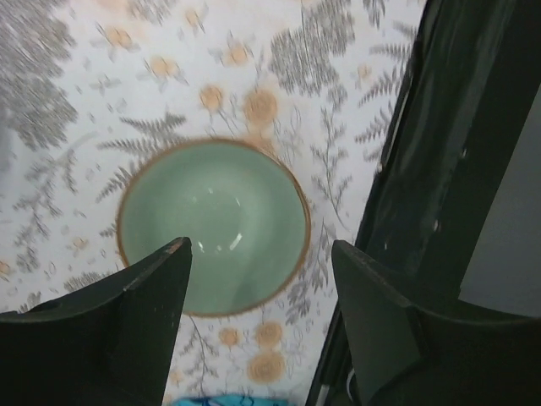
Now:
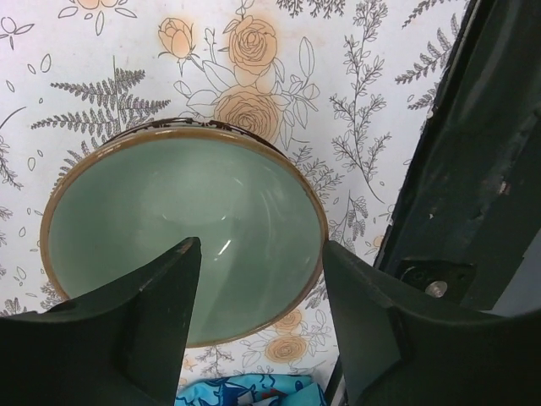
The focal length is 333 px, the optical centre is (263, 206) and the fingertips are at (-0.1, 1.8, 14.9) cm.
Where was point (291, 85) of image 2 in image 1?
[284, 136]
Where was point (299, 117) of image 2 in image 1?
[288, 158]
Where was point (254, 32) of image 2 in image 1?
[262, 101]
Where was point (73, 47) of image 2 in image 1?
[142, 97]
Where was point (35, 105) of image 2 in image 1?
[106, 133]
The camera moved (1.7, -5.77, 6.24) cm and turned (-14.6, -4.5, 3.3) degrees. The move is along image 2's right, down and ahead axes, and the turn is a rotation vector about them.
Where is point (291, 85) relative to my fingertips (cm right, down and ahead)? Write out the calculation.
In image 1: (284, 136)
Lens distortion: small
Without the rotation = (284, 136) rotated by (14.6, 4.5, -3.3) degrees = (307, 37)
Parallax in y = 37 - 85 = -48 px
Pixels from centre = 37 - 206 = -169 px
Depth = (focal length × move down - pixels from centre × move ahead) / parallax = (333 × (-5.77) - (-169) × 6.24) / (-48) = (-1921.41 - (-1054.56)) / (-48) = -866.85 / (-48) = 18.1 cm
Right of the camera = (x - centre x) × depth / focal length = (291 - 263) × 18.1 / 333 = 1.5 cm
Down from the camera = (y - centre y) × depth / focal length = (85 - 206) × 18.1 / 333 = -6.6 cm
Offset = (right, down, depth) - fingertips = (1.5, -6.6, 18.1) - (-0.1, 1.8, 14.9) = (1.6, -8.4, 3.2) cm
Would closing now pinch that exact spot? no
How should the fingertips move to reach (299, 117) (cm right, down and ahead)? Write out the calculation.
In image 1: (288, 158)
Lens distortion: small
Without the rotation = (288, 158) rotated by (14.6, 4.5, -3.3) degrees = (312, 63)
Parallax in y = 63 - 117 = -54 px
Pixels from centre = 63 - 206 = -143 px
Depth = (focal length × move down - pixels from centre × move ahead) / parallax = (333 × (-5.77) - (-143) × 6.24) / (-54) = (-1921.41 - (-892.32)) / (-54) = -1029.09 / (-54) = 19.1 cm
Right of the camera = (x - centre x) × depth / focal length = (299 - 263) × 19.1 / 333 = 2.1 cm
Down from the camera = (y - centre y) × depth / focal length = (117 - 206) × 19.1 / 333 = -5.1 cm
Offset = (right, down, depth) - fingertips = (2.1, -5.1, 19.1) - (-0.1, 1.8, 14.9) = (2.2, -6.9, 4.2) cm
Would closing now pinch that exact spot? no
